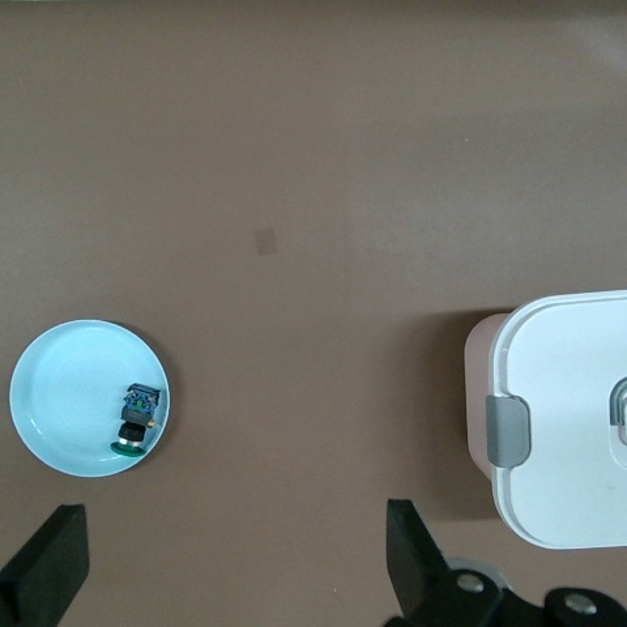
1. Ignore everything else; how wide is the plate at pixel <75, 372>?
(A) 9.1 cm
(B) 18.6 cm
(B)
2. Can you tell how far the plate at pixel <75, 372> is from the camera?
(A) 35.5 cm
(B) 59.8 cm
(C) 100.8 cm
(B)
